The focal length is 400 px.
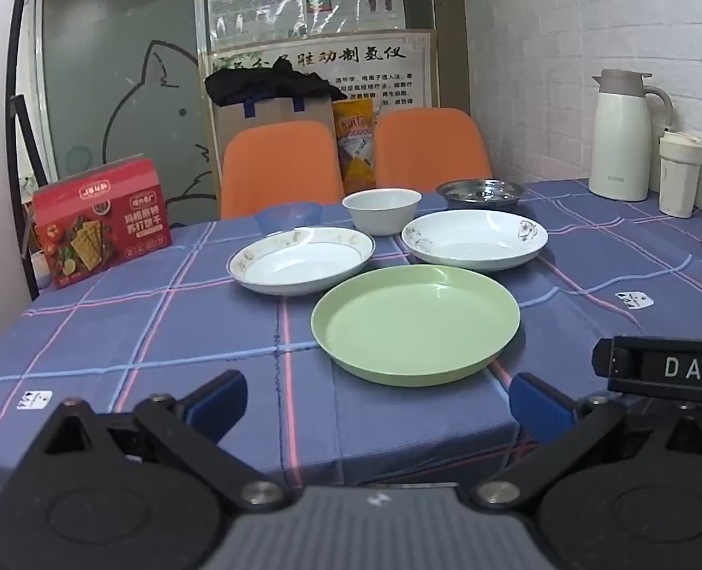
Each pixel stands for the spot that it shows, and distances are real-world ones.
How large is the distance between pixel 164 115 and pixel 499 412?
5.596 ft

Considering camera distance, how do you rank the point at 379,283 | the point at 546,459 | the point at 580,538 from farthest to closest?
the point at 379,283 > the point at 546,459 > the point at 580,538

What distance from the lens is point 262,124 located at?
52.31 inches

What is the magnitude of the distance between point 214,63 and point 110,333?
137.7cm

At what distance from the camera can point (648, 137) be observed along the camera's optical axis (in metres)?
0.578

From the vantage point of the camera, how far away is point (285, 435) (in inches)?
10.14

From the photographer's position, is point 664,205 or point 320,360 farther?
point 664,205

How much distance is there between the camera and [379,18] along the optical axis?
1.354 metres

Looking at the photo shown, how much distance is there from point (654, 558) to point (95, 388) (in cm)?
39.5

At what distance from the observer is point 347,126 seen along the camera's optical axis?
1460 mm

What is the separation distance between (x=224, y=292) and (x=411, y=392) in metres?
0.271

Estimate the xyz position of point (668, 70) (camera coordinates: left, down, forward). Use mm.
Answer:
(-609, -419, 518)

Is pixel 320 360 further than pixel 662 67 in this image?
No

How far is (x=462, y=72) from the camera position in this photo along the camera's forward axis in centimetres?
148.0

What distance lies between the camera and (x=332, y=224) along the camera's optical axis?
64.5 centimetres

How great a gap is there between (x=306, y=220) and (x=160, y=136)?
1.318 meters

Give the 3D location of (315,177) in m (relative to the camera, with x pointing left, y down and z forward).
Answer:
(0.102, -0.302, 1.117)

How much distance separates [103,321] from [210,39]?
1382mm

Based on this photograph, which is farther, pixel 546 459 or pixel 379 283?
pixel 379 283

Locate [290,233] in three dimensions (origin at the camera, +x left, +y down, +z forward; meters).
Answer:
(0.083, -0.070, 0.551)

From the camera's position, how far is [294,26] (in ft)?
4.416

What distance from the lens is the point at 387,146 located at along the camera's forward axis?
3.785 feet

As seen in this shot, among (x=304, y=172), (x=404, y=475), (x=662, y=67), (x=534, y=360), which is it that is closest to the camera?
(x=404, y=475)
